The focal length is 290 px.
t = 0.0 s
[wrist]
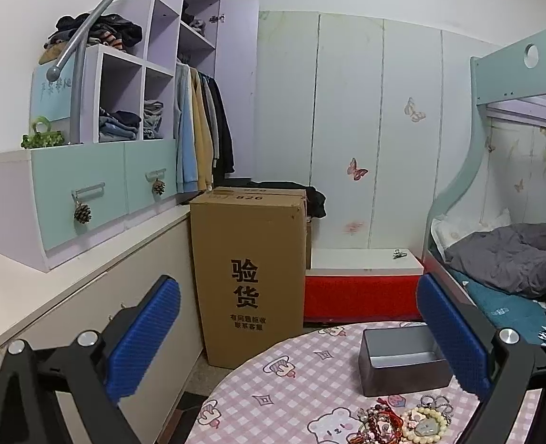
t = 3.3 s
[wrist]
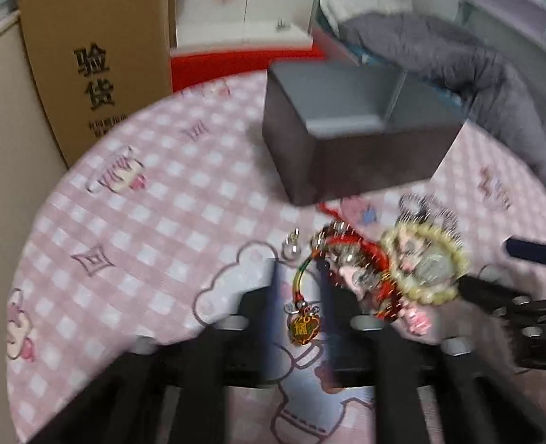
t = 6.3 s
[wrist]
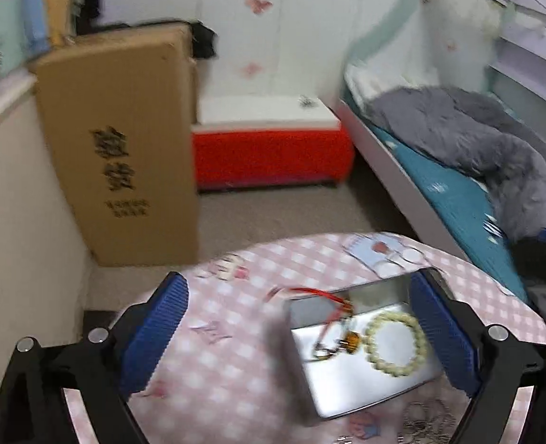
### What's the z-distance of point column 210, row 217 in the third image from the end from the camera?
43.2 in

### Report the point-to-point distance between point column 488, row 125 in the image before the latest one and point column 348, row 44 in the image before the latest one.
29.2 in

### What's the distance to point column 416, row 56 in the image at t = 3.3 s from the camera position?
38.0 in

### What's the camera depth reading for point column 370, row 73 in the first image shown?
58.8 in

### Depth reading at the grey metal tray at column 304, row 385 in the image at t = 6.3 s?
7.0 in

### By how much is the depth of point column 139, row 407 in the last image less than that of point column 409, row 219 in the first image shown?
59.2 in

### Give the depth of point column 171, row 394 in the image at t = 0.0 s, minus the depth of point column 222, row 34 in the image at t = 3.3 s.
-6.8 in

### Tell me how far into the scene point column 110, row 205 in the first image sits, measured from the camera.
31.6 in

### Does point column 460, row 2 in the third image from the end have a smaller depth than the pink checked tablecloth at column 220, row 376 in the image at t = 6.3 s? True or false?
false

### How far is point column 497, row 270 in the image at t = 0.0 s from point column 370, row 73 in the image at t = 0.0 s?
50.8 in

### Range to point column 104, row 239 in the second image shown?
7.1 in

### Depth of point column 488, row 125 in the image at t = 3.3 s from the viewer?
28.9 in

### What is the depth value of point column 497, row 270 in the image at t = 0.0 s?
43.0 in

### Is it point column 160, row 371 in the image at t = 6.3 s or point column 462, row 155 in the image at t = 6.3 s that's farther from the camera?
point column 462, row 155 in the image at t = 6.3 s

